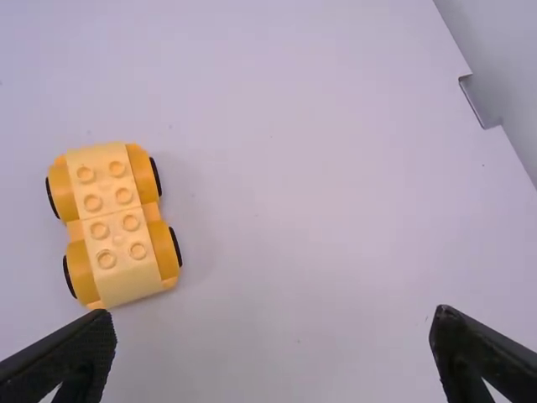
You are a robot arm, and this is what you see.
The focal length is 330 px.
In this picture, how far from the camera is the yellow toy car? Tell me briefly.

The camera is 173 mm from the yellow toy car.

